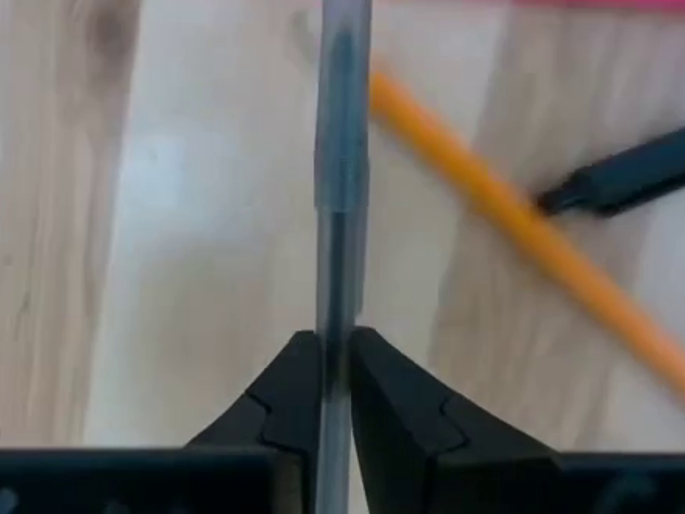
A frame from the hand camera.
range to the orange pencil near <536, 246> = 0.129 m.
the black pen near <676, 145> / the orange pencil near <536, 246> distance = 0.039 m.
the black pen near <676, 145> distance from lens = 0.126 m.
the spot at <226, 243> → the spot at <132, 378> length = 0.045 m.
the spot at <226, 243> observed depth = 0.127 m.
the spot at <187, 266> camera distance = 0.127 m.
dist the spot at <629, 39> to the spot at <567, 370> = 0.082 m.
